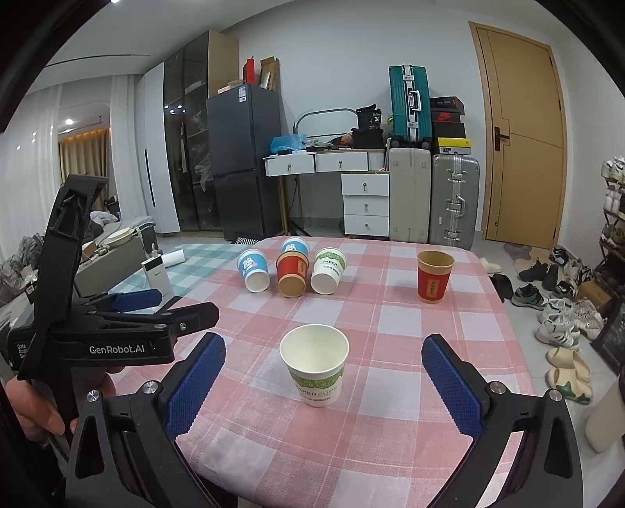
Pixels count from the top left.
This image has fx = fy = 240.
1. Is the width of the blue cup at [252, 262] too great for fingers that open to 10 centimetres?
Nope.
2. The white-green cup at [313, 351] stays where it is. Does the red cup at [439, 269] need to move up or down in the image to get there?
Down.
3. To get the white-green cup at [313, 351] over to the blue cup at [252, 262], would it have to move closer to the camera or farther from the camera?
Farther.
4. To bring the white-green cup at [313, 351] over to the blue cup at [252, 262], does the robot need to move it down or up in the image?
Up.
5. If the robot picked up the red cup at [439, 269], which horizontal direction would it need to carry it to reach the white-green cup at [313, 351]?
Left.
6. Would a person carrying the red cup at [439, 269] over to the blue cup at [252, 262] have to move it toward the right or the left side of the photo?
Left.
